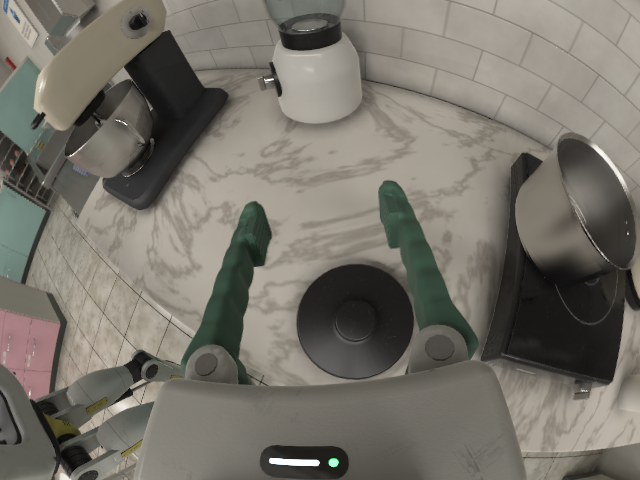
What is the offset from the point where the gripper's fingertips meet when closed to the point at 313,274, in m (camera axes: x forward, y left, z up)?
(0.167, 0.011, -0.067)

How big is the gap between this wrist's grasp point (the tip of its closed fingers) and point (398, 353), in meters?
0.204

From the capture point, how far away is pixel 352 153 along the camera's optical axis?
0.406m

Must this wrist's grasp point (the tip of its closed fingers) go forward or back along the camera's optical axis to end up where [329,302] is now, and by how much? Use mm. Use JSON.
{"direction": "forward", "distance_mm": 125}

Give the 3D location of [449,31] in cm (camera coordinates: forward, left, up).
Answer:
(28.7, -22.6, 36.4)

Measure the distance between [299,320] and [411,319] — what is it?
13.9 cm

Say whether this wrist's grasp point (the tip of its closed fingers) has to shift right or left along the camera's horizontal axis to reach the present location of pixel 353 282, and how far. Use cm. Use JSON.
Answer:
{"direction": "right", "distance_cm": 4.0}

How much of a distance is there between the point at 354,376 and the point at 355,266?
0.138 meters

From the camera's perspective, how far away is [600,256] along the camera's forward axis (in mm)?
135

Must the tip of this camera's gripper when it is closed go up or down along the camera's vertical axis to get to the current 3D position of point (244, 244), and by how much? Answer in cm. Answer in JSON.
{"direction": "down", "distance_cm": 2.2}

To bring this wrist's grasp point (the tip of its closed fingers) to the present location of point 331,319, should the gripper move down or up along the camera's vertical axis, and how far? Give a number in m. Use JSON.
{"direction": "down", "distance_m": 0.116}

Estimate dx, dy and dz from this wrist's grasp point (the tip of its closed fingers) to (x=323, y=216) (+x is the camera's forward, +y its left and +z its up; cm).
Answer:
(19.5, -0.3, 1.5)

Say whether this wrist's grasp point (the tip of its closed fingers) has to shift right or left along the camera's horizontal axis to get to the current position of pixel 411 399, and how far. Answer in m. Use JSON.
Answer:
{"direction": "right", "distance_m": 0.019}

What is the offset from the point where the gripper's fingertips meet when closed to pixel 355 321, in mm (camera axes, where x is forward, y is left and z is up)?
(101, -39, -114)

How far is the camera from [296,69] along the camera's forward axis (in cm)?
33.0

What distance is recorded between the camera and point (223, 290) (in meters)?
0.109

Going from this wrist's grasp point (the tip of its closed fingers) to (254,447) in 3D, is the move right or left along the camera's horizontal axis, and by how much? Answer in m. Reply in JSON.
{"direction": "left", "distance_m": 0.017}

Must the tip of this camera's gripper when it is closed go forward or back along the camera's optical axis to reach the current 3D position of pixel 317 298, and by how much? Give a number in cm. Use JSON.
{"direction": "forward", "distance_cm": 13.0}

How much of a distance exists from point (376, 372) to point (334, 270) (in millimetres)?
139

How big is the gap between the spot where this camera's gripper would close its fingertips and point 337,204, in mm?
204
